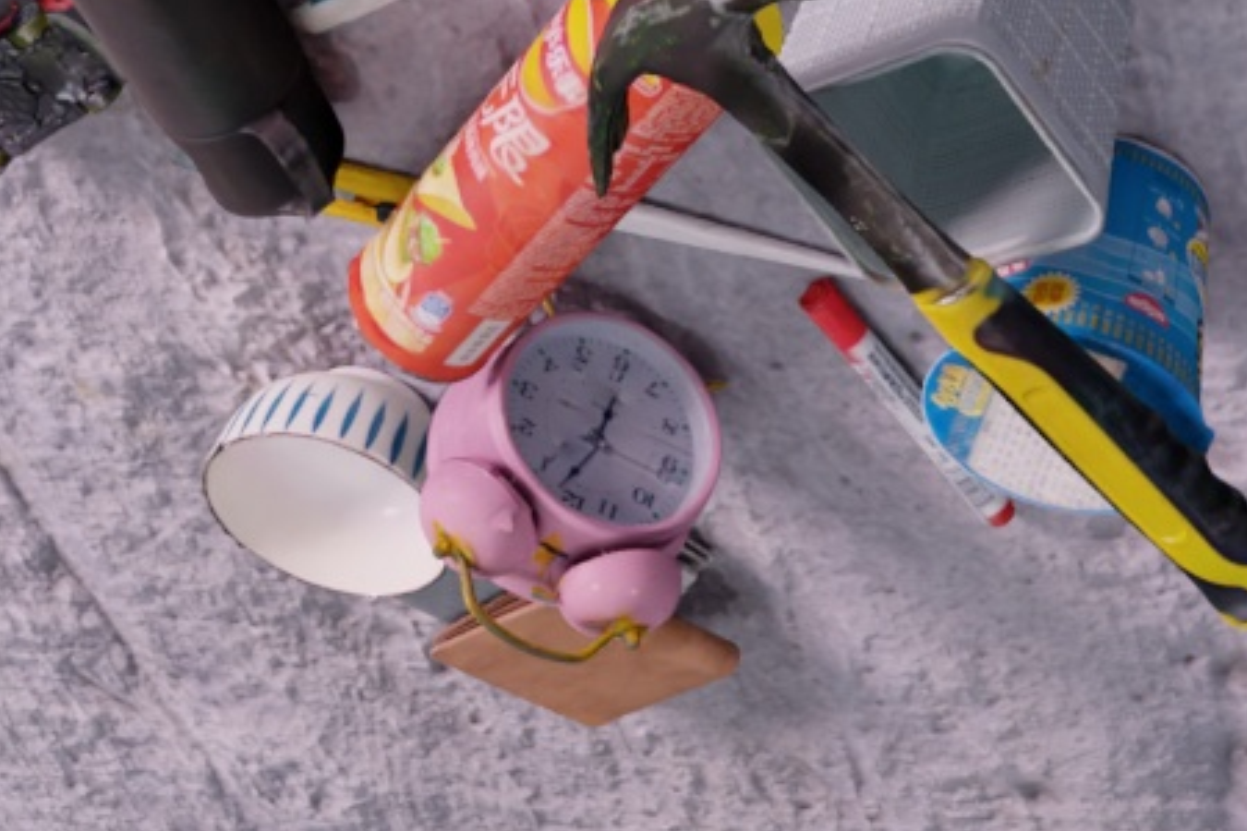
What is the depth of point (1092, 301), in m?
0.850
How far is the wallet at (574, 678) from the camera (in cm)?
117.8
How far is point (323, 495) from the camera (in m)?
1.106
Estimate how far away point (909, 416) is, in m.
1.030
